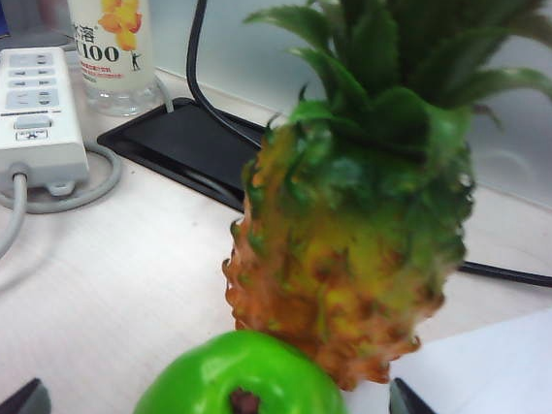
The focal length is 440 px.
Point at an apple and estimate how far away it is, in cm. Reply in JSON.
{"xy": [244, 399], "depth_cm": 13.0}
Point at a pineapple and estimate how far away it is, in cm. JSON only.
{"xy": [351, 262], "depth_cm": 14.7}
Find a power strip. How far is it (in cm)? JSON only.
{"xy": [27, 112], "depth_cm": 30.0}
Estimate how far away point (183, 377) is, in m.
0.138
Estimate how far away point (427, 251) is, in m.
0.147
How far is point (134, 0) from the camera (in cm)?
34.5
